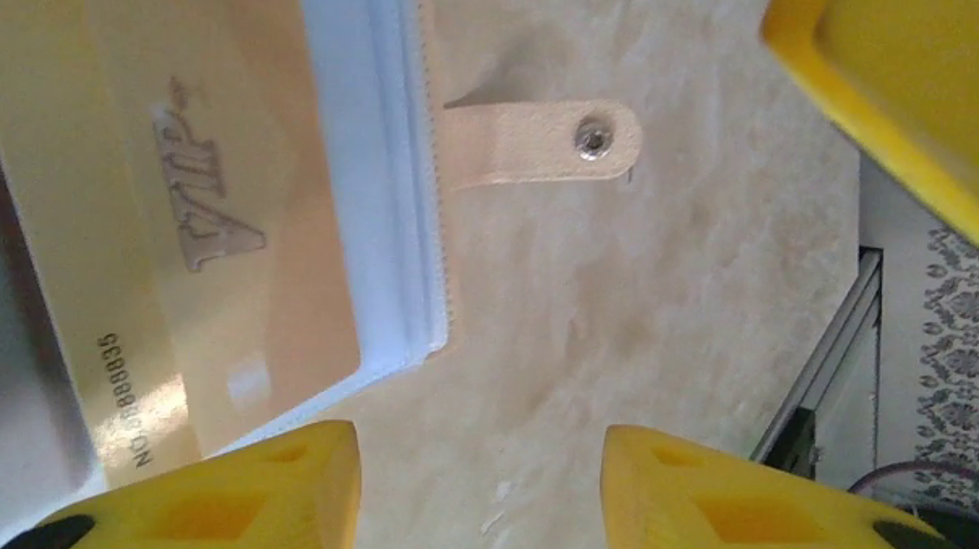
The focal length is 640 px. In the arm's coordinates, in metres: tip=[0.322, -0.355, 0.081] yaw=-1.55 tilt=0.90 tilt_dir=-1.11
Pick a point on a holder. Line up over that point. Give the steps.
Holder: pixel (393, 153)
Going straight down, the gripper lands at: (282, 369)
Offset right in the image ≈ 0.029 m
Offset up in the image ≈ 0.043 m
Image right, in the arm's axes = (cos(yaw), sin(yaw)) = (cos(-1.55), sin(-1.55)) = (0.021, -1.000)
Image up, in the arm's axes = (-sin(yaw), cos(yaw)) = (1.000, 0.021)
Move = offset right × image right + offset up × image up = 0.029 × (0.021, -1.000) + 0.043 × (1.000, 0.021) = (0.044, -0.028) m
New position = tip + move = (0.322, -0.355) + (0.044, -0.028) = (0.366, -0.383) m
Distance to move = √(0.044² + (-0.028)²) = 0.052 m
Lined up to begin with (within 0.02 m)? 0.052 ≥ 0.02, so no
